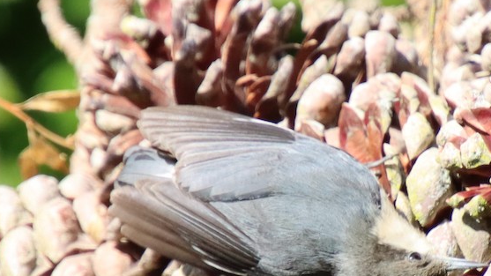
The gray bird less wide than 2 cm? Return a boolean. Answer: false
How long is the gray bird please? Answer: about 9.6 cm
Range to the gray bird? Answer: about 40.2 cm
